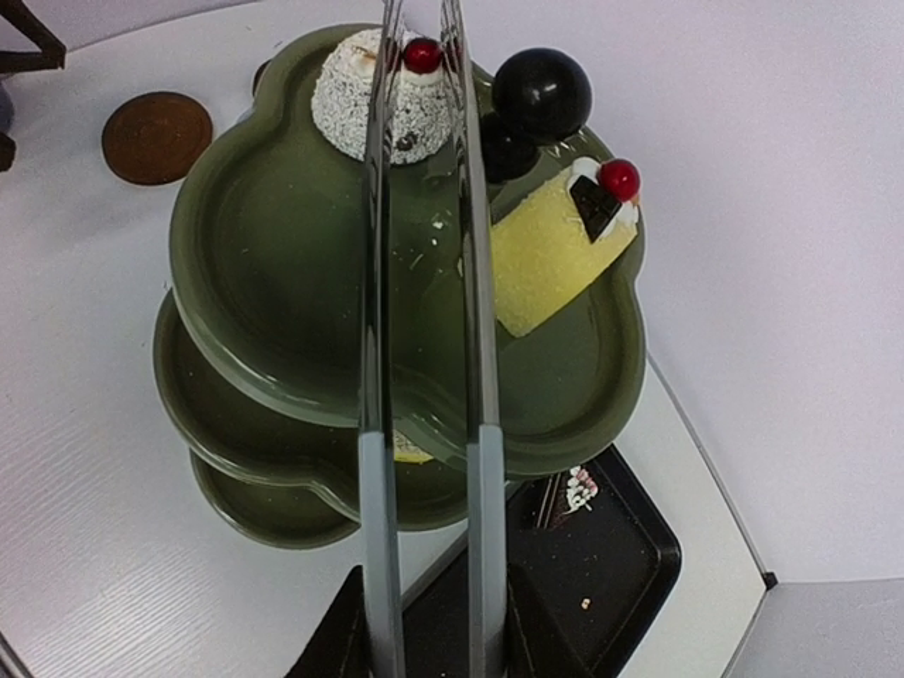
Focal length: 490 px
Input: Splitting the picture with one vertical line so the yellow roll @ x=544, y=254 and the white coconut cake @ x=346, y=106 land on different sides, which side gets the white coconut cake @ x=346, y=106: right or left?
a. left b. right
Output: a
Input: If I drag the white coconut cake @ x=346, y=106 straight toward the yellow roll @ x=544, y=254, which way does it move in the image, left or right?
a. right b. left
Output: a
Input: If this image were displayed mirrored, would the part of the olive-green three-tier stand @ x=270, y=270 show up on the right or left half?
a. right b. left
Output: a
